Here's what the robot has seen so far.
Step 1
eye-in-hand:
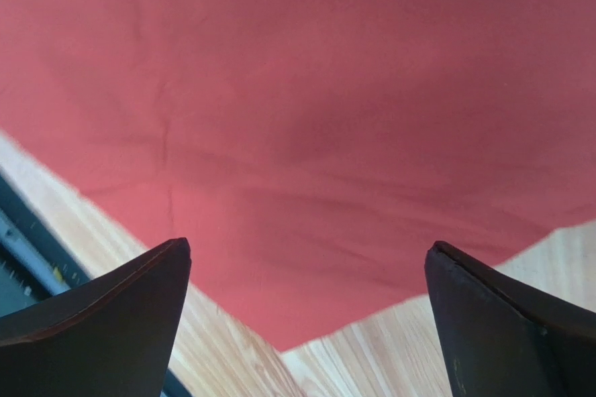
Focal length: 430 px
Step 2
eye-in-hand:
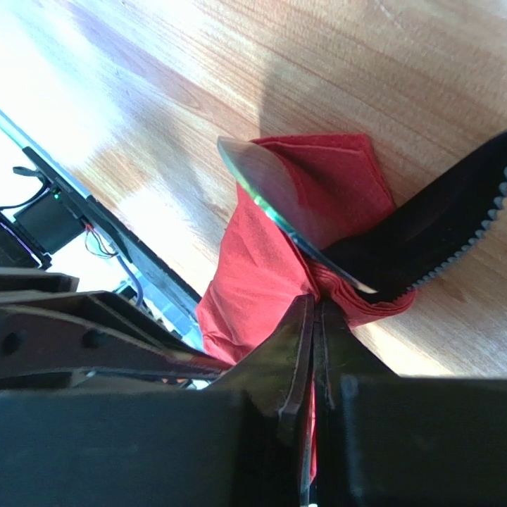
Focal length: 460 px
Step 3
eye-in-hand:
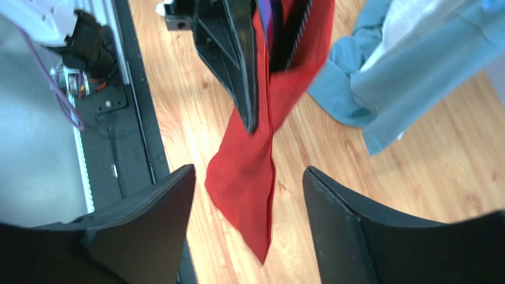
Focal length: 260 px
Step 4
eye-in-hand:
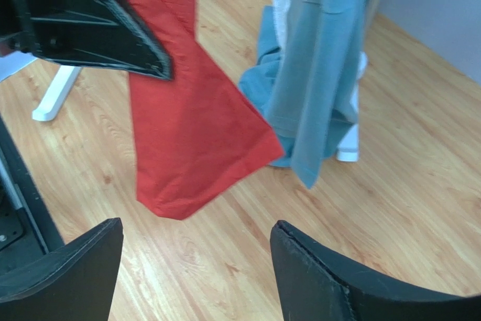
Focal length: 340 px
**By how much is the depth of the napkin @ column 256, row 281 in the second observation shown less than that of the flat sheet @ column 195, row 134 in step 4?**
4.3 centimetres

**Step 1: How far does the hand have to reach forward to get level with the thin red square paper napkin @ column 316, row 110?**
4.4 centimetres

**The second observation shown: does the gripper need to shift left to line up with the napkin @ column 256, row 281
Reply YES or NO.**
YES

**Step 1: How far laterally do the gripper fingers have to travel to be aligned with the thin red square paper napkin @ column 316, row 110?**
0.4 centimetres to the right

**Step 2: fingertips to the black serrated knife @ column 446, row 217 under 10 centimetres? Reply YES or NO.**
YES

